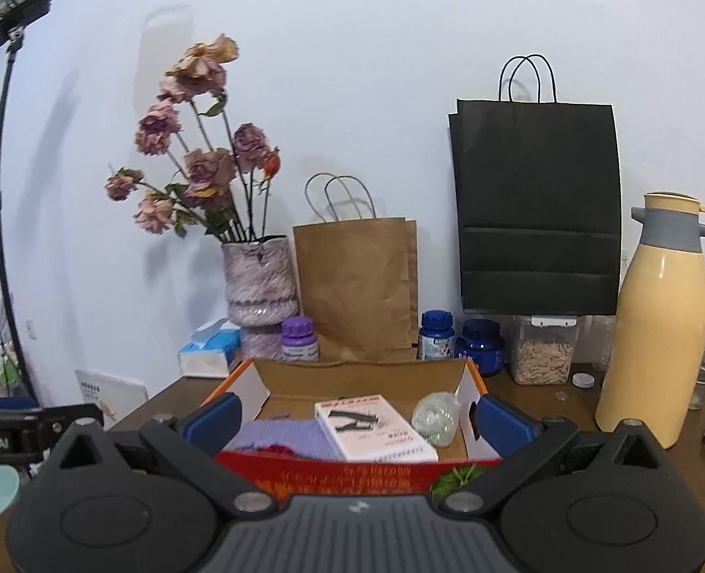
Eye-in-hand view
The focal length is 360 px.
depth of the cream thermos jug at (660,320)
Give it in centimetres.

It's about 29.3 centimetres away.

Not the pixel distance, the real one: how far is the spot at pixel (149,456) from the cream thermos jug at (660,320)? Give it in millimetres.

roughly 453 millimetres

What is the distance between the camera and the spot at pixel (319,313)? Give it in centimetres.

It's about 64.1 centimetres away.

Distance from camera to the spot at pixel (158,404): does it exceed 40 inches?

No.

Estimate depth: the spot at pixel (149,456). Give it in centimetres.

I'd say 7.1 centimetres.

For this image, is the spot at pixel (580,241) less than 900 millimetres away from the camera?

Yes.

